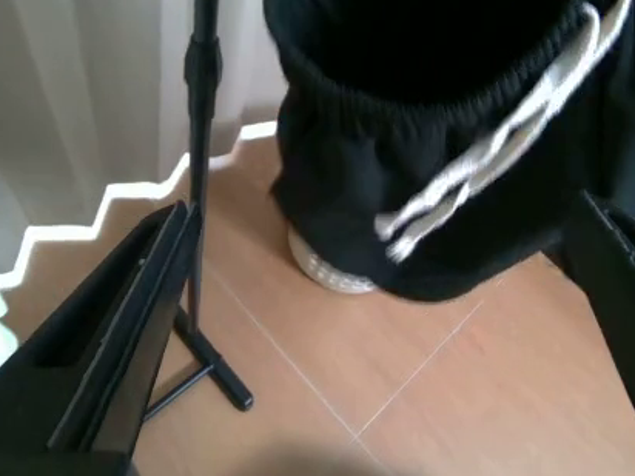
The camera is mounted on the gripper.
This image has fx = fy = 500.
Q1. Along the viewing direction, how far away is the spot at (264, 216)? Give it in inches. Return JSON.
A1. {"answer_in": 58.6}

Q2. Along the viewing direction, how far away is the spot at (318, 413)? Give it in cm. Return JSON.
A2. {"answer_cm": 120.9}

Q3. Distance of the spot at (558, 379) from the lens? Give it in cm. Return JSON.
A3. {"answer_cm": 140.0}

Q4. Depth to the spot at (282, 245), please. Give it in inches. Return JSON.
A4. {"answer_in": 57.0}

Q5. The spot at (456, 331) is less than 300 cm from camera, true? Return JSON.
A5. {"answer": true}

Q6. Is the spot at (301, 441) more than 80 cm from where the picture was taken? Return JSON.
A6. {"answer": true}

